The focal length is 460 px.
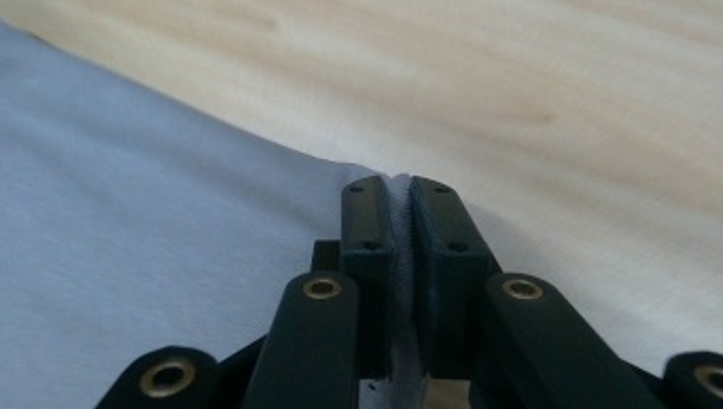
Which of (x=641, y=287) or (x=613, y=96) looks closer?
(x=641, y=287)

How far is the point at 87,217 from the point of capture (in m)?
0.13

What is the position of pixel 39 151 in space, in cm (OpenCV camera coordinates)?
(-10.8, -1.8, 15.0)

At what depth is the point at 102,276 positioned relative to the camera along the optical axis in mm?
115

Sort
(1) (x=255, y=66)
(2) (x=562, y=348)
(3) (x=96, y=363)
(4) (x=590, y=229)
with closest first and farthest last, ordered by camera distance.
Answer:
(2) (x=562, y=348), (3) (x=96, y=363), (4) (x=590, y=229), (1) (x=255, y=66)

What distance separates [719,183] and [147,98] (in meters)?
0.17

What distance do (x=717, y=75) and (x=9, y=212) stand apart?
0.702ft

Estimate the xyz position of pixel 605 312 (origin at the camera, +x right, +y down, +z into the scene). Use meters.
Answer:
(0.058, 0.026, 0.112)

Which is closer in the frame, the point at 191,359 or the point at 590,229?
the point at 191,359

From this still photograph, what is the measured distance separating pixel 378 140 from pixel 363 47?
0.125 ft

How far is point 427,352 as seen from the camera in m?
0.08

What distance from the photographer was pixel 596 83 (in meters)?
0.14

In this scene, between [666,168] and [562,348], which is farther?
[666,168]

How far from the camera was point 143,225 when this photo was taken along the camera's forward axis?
124mm

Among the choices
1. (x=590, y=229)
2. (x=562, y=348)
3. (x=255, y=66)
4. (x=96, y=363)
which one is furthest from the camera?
(x=255, y=66)

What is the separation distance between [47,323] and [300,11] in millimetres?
126

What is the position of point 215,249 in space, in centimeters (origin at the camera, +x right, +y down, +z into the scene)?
(-3.7, 1.1, 11.4)

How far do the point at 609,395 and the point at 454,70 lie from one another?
115mm

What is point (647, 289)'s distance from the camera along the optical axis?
11.4 centimetres

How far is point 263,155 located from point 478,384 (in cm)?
8.3

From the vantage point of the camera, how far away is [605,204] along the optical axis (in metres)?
0.12

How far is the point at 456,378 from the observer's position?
8.2 cm

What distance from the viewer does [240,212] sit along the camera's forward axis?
4.73 inches
